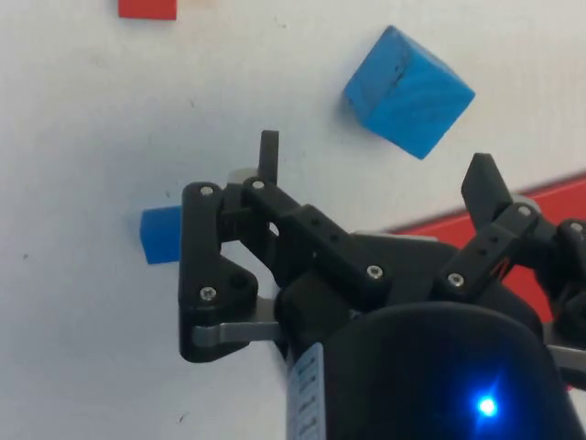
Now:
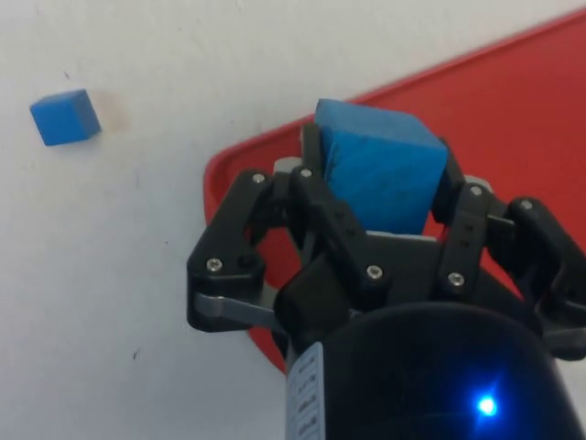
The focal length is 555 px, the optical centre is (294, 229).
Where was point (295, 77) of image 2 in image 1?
[380, 201]
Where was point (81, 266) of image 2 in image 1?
[147, 348]
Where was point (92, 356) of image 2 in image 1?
[140, 418]
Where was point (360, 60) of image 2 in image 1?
[439, 190]
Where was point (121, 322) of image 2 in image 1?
[175, 390]
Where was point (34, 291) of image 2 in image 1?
[94, 369]
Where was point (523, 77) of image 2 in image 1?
[567, 208]
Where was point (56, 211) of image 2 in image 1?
[132, 304]
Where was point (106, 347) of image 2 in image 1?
[156, 411]
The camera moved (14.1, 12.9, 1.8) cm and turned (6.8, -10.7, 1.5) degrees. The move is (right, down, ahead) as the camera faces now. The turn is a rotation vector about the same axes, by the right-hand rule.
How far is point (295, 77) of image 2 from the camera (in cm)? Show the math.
Same point in image 1: (380, 201)
Lens distortion: small
Without the rotation = (380, 201) rotated by (-6.8, 10.7, -1.5) degrees = (491, 264)
Parallax in x = 491 − 295 = 196 px
Pixels from centre = 491 − 294 = 197 px
Depth = (focal length × move right − pixels from centre × move ahead) / parallax = (555 × 14.1 − 197 × 1.8) / 196 = (7825.5 − 354.6) / 196 = 7470.9 / 196 = 38.1 cm
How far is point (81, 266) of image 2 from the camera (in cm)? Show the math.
Same point in image 1: (147, 348)
Lens distortion: small
Without the rotation = (147, 348) rotated by (-6.8, 10.7, -1.5) degrees = (255, 417)
Parallax in x = 255 − 81 = 174 px
Pixels from centre = 255 − 294 = -39 px
Depth = (focal length × move right − pixels from centre × move ahead) / parallax = (555 × 14.1 − (-39) × 1.8) / 174 = (7825.5 − (-70.2)) / 174 = 7895.7 / 174 = 45.4 cm
